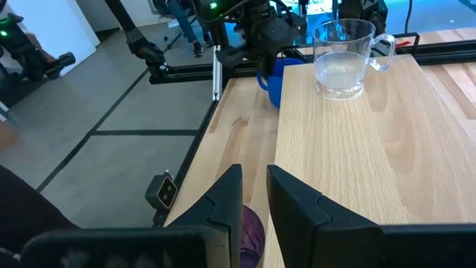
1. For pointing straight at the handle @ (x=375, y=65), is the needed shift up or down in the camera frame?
up
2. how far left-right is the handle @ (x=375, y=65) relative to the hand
7.0in to the right
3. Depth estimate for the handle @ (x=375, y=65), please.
13.0in
